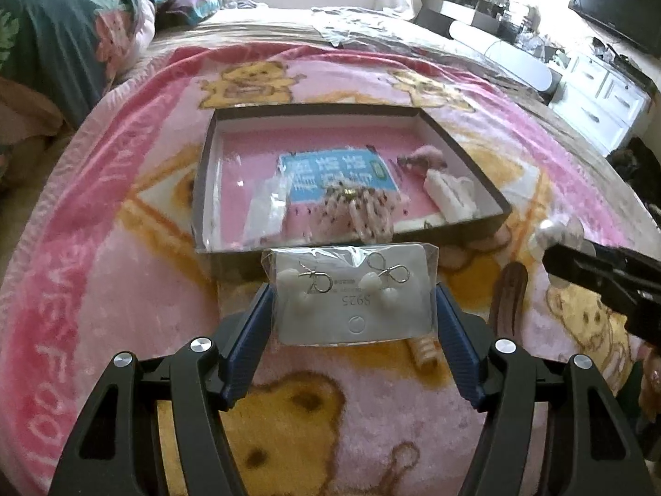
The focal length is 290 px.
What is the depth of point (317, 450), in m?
0.131
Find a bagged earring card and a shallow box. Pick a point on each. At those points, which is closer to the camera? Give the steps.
Bagged earring card: at (335, 295), depth ~ 10.7 cm
Shallow box: at (322, 141), depth ~ 35.8 cm
Comparison: 10.7 < 35.8
Closer to the camera: bagged earring card
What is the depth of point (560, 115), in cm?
128.7
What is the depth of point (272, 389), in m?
0.156
